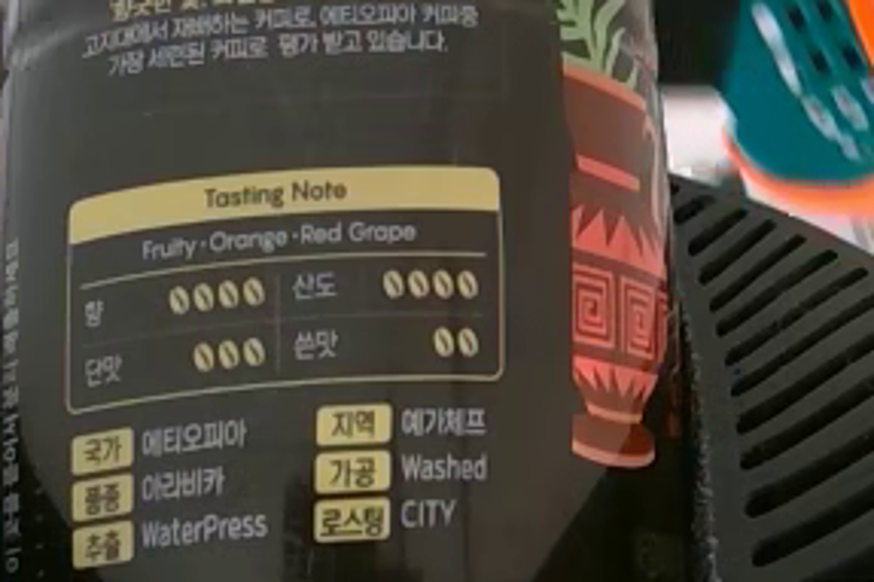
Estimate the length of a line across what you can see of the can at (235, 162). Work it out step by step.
Physical span ~ 5.4 cm
Opposite edges: (3, 161), (666, 166)
Span in pixels = sqrt((666 - 3)**2 + (166 - 161)**2) = 663 px
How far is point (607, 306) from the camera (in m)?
0.092
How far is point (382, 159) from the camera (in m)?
0.088
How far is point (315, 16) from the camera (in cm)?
9.1
